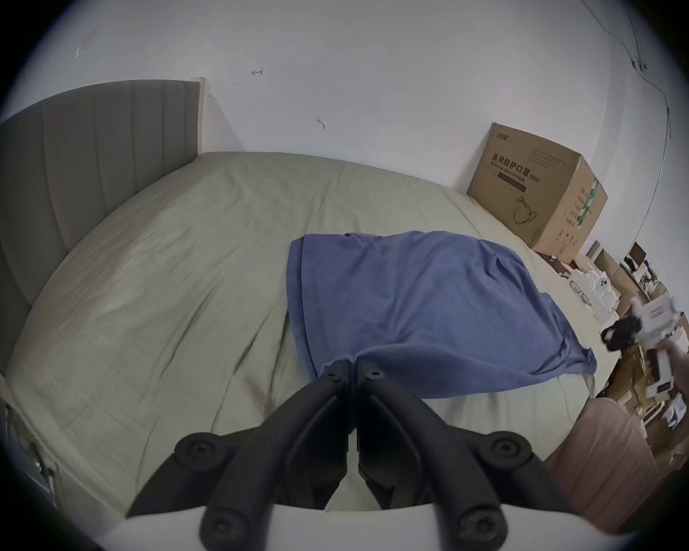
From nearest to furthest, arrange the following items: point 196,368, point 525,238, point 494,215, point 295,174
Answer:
1. point 196,368
2. point 295,174
3. point 525,238
4. point 494,215

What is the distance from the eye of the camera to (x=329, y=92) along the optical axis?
74.0cm

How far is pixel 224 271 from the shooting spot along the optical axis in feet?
0.910

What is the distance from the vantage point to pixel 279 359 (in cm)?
20.6

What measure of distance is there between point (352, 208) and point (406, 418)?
1.634 feet

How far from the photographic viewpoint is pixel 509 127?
0.752 meters

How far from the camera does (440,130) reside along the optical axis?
89.1cm

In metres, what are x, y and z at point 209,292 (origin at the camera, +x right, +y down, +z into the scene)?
(-0.174, 0.022, 0.245)

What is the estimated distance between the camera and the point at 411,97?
0.773 m

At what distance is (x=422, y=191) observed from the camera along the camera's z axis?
0.811 metres

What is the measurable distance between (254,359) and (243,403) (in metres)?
0.048

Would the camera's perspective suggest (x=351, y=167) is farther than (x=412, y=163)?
No

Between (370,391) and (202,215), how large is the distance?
454 millimetres

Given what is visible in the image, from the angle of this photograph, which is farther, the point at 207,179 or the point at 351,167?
the point at 351,167

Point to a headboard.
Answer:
(84, 169)

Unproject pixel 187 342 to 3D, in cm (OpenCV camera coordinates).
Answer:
(-17.0, 7.3, 18.9)

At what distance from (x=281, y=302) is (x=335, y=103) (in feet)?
3.156

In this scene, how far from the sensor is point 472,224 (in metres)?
0.664
